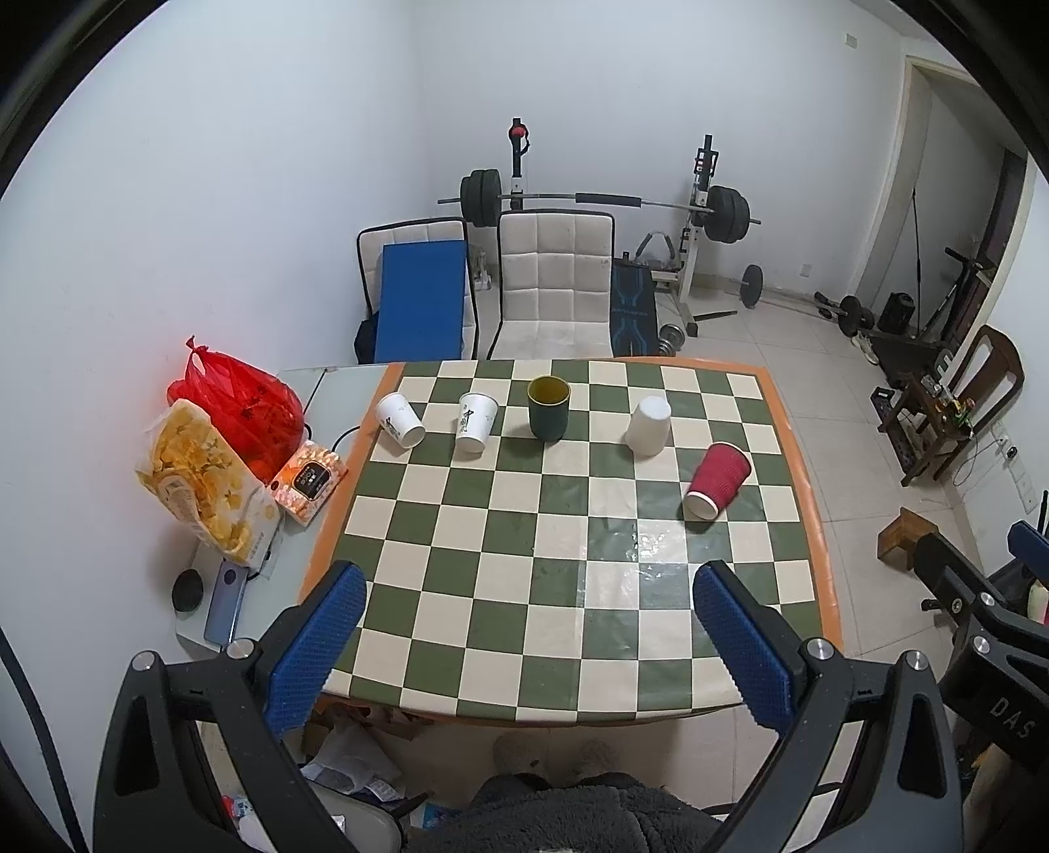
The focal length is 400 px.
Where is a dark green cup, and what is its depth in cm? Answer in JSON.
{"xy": [548, 392], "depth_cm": 68.1}
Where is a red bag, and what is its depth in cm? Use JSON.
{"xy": [256, 413], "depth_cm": 61.6}
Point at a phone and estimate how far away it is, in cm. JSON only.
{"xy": [231, 579], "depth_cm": 54.3}
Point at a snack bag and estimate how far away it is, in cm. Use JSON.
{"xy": [191, 466], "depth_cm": 42.1}
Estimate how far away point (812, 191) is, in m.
1.676
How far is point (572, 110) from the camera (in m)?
1.567
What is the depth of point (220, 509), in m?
0.473
